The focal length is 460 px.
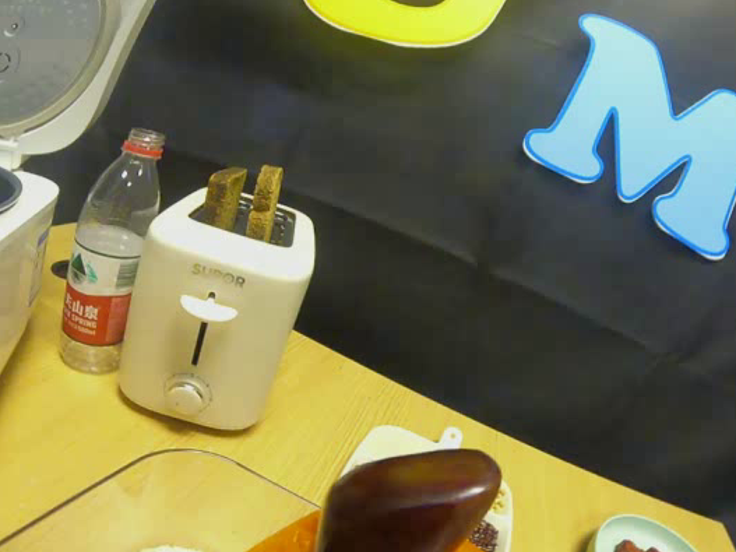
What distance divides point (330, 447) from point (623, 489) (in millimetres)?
412

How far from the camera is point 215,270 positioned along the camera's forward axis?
274 millimetres

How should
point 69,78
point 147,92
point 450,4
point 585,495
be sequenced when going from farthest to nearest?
1. point 147,92
2. point 450,4
3. point 585,495
4. point 69,78

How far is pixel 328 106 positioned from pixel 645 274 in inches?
19.61

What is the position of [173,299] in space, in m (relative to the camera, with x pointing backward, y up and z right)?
(-0.272, -0.015, -0.126)

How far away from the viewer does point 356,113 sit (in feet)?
1.840

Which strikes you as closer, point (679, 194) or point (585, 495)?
point (585, 495)

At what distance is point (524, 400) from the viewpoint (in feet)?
1.932

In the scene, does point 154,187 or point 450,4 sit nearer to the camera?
point 154,187

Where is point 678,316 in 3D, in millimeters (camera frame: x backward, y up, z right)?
(-532, -50, 445)

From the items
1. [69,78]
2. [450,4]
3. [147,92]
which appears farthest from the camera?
[147,92]

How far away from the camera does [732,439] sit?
0.513 metres

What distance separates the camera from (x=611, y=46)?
49.3cm

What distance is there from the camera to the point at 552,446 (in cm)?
58.8

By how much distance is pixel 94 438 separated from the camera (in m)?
0.255

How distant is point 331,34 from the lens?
538mm

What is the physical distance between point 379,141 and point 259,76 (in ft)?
0.669

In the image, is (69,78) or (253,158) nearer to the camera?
(69,78)

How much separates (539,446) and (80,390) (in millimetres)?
604

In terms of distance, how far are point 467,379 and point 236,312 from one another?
1.352ft

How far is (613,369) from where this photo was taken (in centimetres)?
55.8

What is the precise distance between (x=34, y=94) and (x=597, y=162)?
631mm

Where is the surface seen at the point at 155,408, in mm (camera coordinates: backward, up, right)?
(-299, -110, -162)
